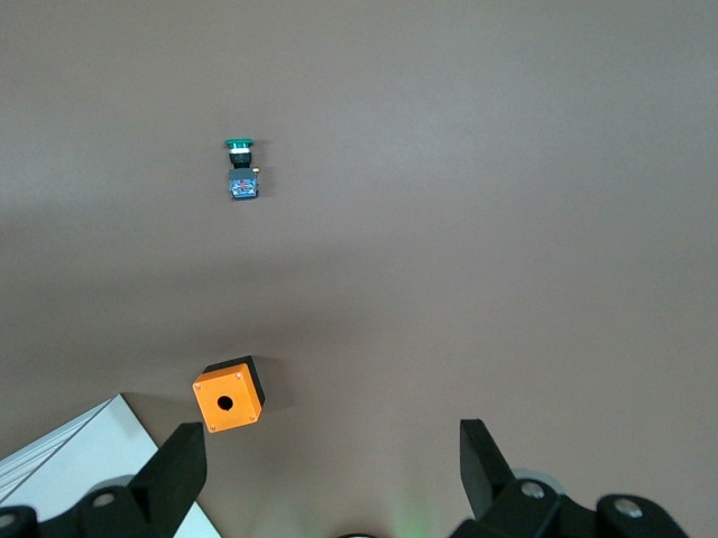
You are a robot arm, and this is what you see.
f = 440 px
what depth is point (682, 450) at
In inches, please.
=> 27.9 in.
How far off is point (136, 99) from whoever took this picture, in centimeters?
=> 58.6 cm.
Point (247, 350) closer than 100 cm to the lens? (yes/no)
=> Yes.
